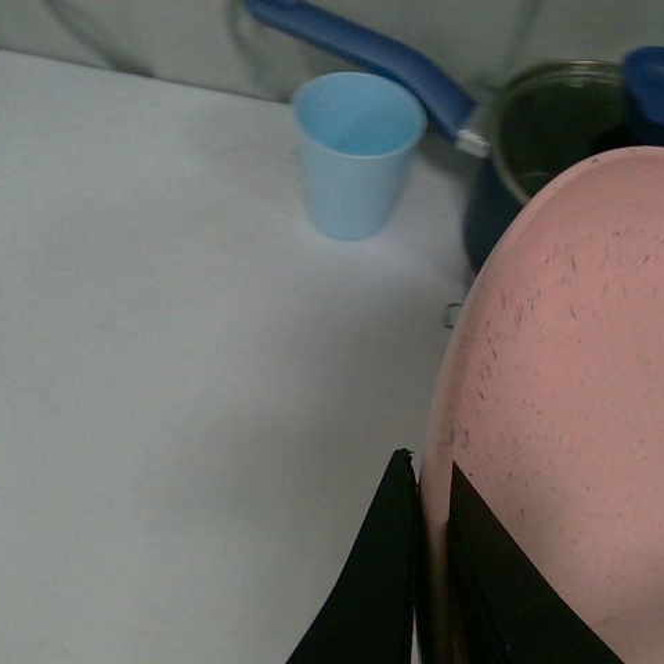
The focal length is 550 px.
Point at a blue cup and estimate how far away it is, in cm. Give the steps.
Location: (361, 121)
Opposite edges: (354, 72), (376, 232)
Size in the image = sqrt((376 - 354)^2 + (232 - 72)^2) = 162 px
Real size ≈ 10.0 cm
Distance from the camera = focal length * real size / size in the image = 550 * 10.0 / 162 = 34.0 cm
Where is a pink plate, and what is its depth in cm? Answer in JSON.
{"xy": [619, 400], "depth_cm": 14.6}
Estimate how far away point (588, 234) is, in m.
0.150
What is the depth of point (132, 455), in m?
0.291
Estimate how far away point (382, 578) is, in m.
0.069
